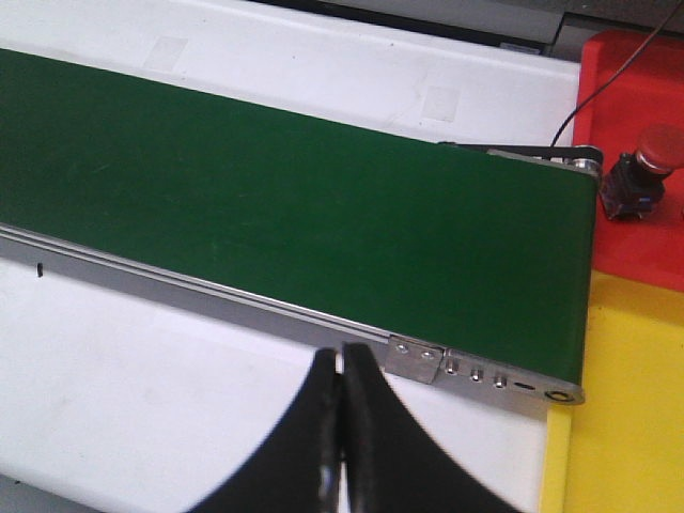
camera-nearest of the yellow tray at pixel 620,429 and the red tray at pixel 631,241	yellow tray
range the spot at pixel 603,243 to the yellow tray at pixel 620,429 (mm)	141
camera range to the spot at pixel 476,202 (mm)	356
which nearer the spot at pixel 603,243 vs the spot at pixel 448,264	spot at pixel 448,264
